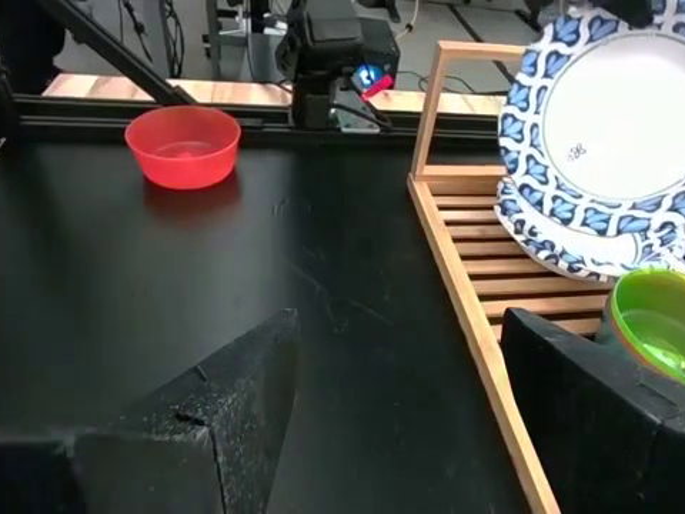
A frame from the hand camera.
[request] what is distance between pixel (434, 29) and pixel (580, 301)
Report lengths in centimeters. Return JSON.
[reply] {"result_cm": 304.6}
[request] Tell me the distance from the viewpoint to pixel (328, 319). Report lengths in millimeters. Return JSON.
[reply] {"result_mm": 378}
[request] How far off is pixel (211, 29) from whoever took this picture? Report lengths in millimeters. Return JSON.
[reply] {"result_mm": 2143}
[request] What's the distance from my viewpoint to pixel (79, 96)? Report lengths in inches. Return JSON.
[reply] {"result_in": 23.9}
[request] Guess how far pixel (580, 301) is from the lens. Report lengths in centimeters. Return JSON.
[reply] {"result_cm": 40.2}
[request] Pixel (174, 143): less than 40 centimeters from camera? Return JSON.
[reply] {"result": false}
